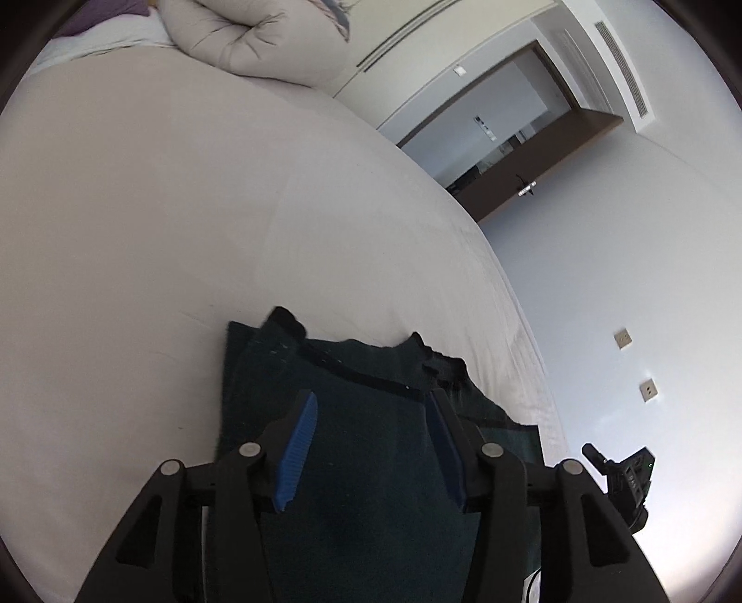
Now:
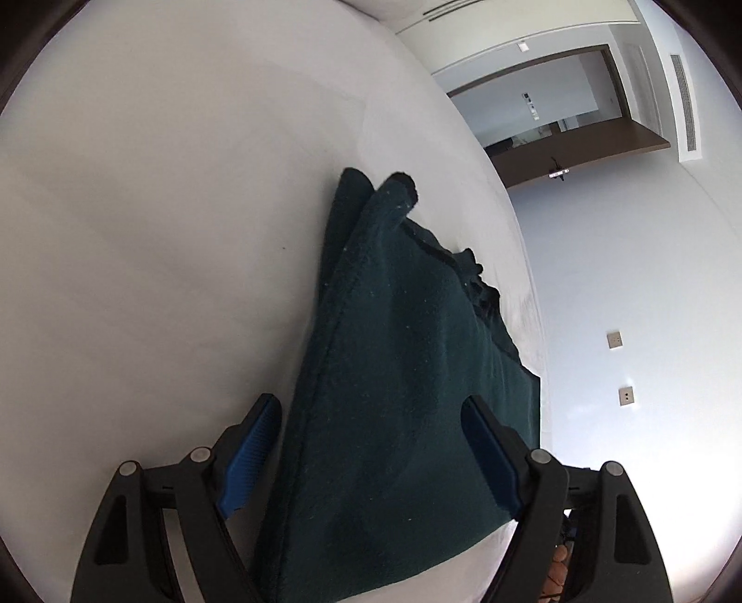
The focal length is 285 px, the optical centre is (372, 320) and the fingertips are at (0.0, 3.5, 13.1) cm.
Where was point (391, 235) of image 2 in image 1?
[274, 384]
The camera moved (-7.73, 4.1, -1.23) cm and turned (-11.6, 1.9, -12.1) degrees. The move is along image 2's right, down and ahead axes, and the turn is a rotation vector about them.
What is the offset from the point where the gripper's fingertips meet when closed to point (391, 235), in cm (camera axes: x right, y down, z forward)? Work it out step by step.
In image 1: (274, 384)
Lens distortion: small
Corrected for the turn = (274, 384) rotated by (11.6, -1.9, 12.1) degrees = (260, 303)
Disparity in x = 260 - 391 = -131 px
Pixels from centre = 260 - 372 = -112 px
Depth = (focal length · move right - pixels from centre · move ahead) / disparity = (285 · (-7.73) - (-112) · (-1.23)) / (-131) = (-2203.05 - 137.76) / (-131) = -2340.81 / (-131) = 17.9 cm
Right of the camera ≈ 1.2 cm
Down from the camera ≈ -5.5 cm
Offset = (right, down, depth) - fingertips = (1.2, -5.5, 17.9) - (0.0, 3.5, 13.1) = (1.2, -9.0, 4.8) cm
Would closing now pinch that exact spot? no
